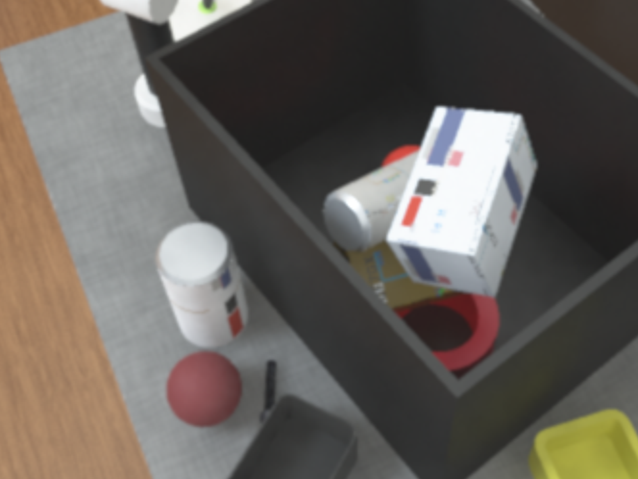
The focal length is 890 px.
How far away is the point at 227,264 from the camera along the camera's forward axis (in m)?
0.767

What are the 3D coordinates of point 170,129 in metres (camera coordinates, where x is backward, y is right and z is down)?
(-0.833, -0.138, -0.102)

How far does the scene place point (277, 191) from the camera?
68.1 cm

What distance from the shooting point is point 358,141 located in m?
0.985

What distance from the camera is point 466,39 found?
2.877ft

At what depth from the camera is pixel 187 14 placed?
1075mm

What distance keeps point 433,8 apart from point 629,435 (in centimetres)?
45.2

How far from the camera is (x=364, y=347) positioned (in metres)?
0.693

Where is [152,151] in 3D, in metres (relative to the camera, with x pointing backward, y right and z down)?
(-0.996, -0.184, -0.098)

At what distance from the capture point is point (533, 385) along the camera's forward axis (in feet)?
2.280

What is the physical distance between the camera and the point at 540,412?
78.4 cm

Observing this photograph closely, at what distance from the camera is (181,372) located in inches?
30.50

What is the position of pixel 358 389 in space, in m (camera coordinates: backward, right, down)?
(-0.777, 0.034, 0.130)
